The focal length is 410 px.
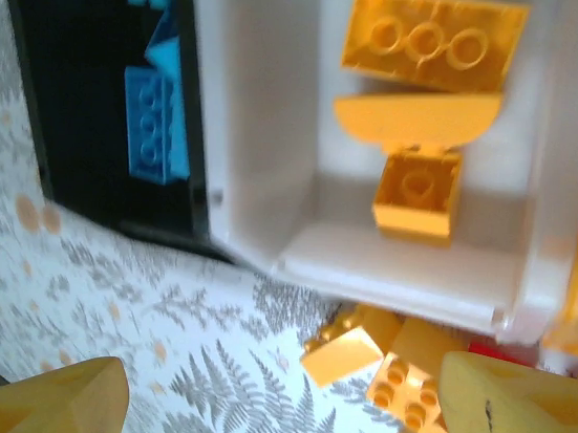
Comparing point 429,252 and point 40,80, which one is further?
point 40,80

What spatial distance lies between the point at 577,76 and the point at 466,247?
0.339ft

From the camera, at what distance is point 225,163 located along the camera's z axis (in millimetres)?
153

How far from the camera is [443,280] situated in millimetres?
165

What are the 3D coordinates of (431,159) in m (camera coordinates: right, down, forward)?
(0.062, -0.025, 0.179)

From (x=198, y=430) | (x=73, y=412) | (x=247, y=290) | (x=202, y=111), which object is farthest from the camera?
(x=198, y=430)

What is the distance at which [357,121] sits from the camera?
172 mm

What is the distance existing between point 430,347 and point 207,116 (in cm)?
14.8

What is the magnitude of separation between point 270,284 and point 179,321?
100mm

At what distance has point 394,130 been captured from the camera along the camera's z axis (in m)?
0.165

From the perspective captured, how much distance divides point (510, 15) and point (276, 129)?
9.3cm

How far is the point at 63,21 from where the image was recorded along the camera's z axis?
0.703 feet

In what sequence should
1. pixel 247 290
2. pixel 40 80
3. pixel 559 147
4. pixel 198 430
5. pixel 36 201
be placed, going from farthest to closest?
pixel 36 201
pixel 198 430
pixel 247 290
pixel 40 80
pixel 559 147

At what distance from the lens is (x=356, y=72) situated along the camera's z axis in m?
0.194

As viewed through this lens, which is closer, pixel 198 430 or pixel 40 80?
pixel 40 80

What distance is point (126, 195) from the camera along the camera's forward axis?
0.256 meters

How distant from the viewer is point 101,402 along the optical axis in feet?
0.263

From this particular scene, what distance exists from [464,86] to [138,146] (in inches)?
7.35

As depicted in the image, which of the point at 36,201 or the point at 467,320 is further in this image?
the point at 36,201

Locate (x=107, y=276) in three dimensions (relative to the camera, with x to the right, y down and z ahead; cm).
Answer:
(-15.8, 5.2, 35.1)

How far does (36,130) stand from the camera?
0.209m

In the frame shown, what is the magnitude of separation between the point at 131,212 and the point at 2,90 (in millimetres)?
221

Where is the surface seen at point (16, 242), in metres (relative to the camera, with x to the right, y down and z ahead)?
(-0.288, 0.028, 0.421)
